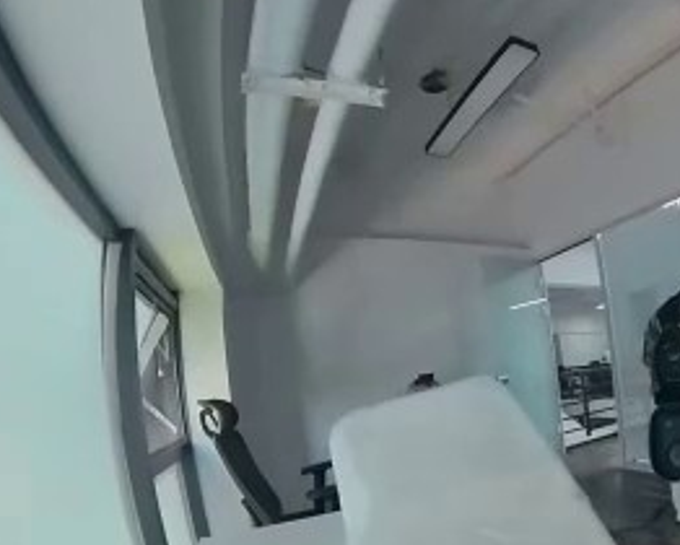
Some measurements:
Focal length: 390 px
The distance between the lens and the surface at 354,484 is 0.09 metres.
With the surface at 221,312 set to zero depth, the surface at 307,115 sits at 0.38 metres.
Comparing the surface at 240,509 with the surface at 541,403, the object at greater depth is the surface at 541,403.
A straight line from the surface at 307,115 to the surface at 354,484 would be 3.04 metres long.
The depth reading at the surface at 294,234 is 2.45 metres.
